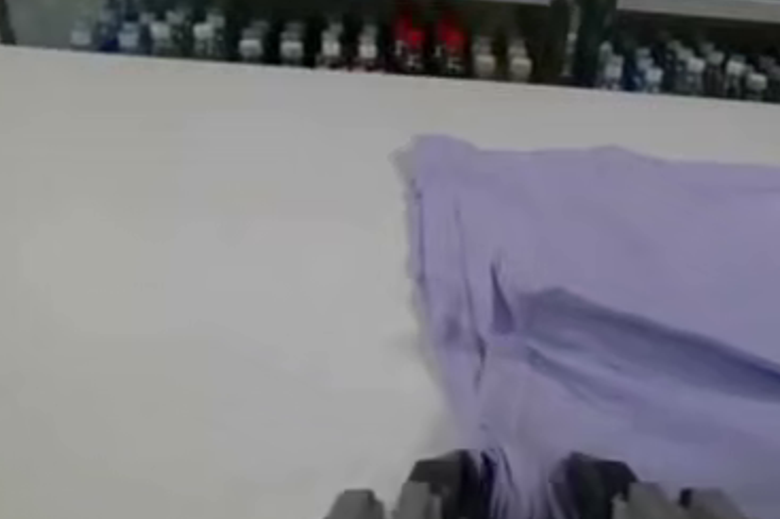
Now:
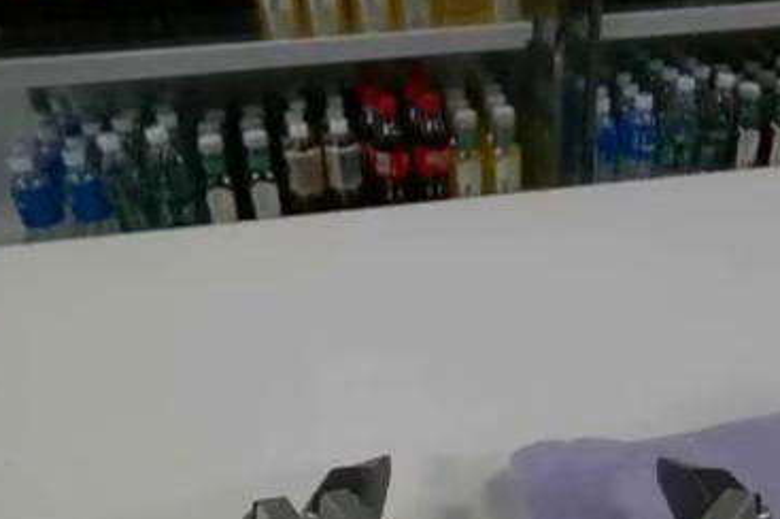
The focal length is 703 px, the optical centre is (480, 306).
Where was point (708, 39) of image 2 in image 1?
[725, 27]
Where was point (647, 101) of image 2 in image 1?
[657, 75]
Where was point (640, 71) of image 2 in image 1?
[659, 48]
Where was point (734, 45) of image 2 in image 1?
[755, 40]
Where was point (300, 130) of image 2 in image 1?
[333, 49]
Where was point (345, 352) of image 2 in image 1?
[290, 147]
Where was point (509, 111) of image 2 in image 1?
[527, 63]
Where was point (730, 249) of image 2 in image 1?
[611, 139]
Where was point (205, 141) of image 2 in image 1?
[246, 44]
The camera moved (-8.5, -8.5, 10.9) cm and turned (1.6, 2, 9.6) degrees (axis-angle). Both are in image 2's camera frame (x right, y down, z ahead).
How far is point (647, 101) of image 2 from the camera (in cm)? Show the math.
In image 1: (657, 75)
Lens distortion: small
With the camera's turn undone = (657, 75) rotated by (-1.6, -2, -9.6) degrees = (591, 74)
Shift in x = 591 − 647 = -56 px
Pixels from centre = 591 − 480 = 111 px
Depth = (focal length × move right − pixels from centre × move ahead) / shift = (703 × (-8.5) − 111 × 10.9) / (-56) = (-5975.5 − 1209.9) / (-56) = -7185.4 / (-56) = 128.3 cm
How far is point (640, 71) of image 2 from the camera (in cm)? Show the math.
In image 1: (659, 48)
Lens distortion: small
With the camera's turn undone = (659, 48) rotated by (-1.6, -2, -9.6) degrees = (589, 48)
Shift in x = 589 − 640 = -51 px
Pixels from centre = 589 − 480 = 109 px
Depth = (focal length × move right − pixels from centre × move ahead) / shift = (703 × (-8.5) − 109 × 10.9) / (-51) = (-5975.5 − 1188.1) / (-51) = -7163.6 / (-51) = 140.5 cm
